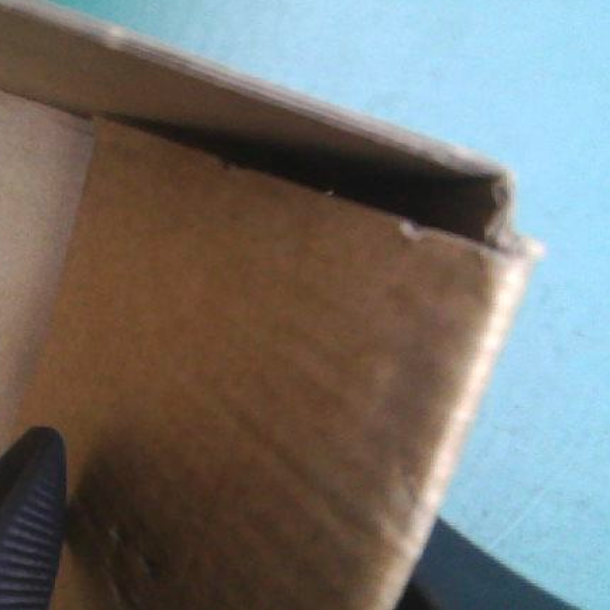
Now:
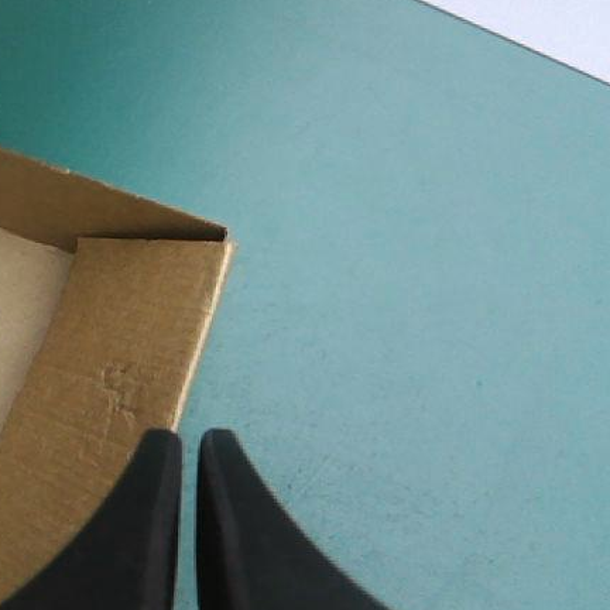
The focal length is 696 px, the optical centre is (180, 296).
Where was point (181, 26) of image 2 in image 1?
out of view
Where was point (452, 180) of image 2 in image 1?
out of view
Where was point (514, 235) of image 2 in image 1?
out of view
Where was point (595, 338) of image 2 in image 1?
out of view
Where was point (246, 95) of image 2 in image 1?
out of view
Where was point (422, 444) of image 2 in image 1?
out of view
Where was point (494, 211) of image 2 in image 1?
out of view
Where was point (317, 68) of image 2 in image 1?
out of view
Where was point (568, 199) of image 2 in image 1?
out of view
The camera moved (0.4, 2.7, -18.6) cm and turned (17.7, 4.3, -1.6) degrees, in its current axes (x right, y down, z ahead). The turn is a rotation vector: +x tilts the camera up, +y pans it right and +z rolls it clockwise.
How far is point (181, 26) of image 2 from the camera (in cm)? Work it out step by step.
Match in image 1: out of view, so can't triangulate
Depth ~ 41.7 cm
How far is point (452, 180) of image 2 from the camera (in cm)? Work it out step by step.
Match in image 1: out of view, so can't triangulate
Depth ~ 40.4 cm
